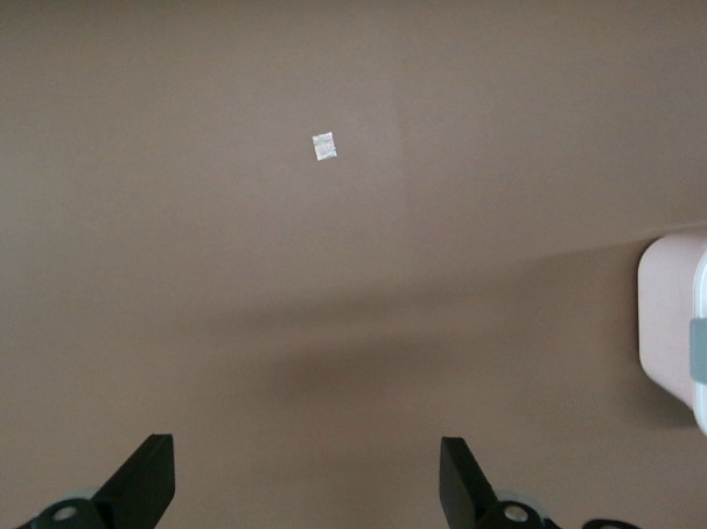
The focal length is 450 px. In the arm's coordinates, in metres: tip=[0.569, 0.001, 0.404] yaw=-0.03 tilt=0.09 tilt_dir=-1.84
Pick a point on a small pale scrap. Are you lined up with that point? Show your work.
Small pale scrap: at (323, 147)
Where the gripper would land: (335, 270)
Offset right in the picture: about -0.011 m
Offset up in the picture: about 0.148 m
Picture right, in the arm's axes = (cos(yaw), sin(yaw)) = (cos(-0.03), sin(-0.03)) = (1.000, -0.030)
Picture up, in the arm's axes = (-sin(yaw), cos(yaw)) = (0.030, 1.000)
Move = offset right * picture right + offset up * picture up = -0.011 * (1.000, -0.030) + 0.148 * (0.030, 1.000) = (-0.007, 0.148) m
Goal = tip + move = (0.569, 0.001) + (-0.007, 0.148) = (0.562, 0.149) m
Length of the move = sqrt((-0.007)^2 + 0.148^2) = 0.148 m
Lined up (within 0.02 m)? 0.148 >= 0.02, so no
